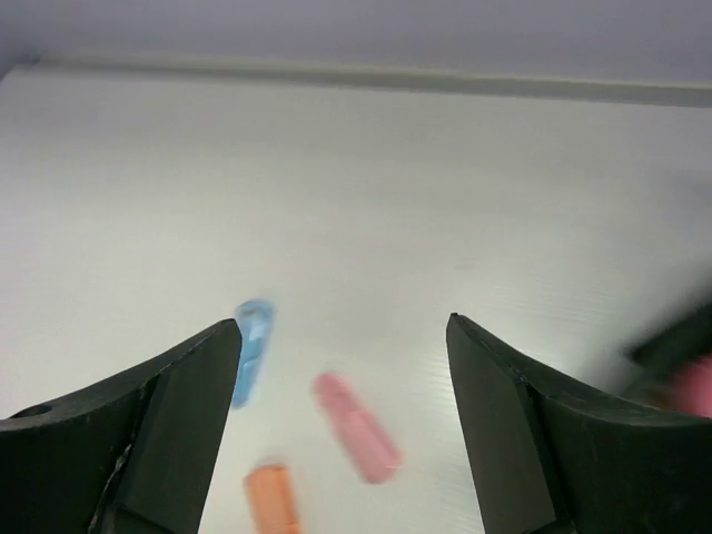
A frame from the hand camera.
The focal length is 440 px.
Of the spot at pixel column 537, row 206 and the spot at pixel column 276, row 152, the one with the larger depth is the spot at pixel column 276, row 152.
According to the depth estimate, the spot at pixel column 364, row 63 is 19.2 in from the camera.
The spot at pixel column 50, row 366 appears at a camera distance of 15.3 in.
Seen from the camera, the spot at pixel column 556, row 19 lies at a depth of 15.6 in.
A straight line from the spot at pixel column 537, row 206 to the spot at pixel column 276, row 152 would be 10.3 in long.
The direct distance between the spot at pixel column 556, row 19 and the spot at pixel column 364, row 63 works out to 7.7 in.
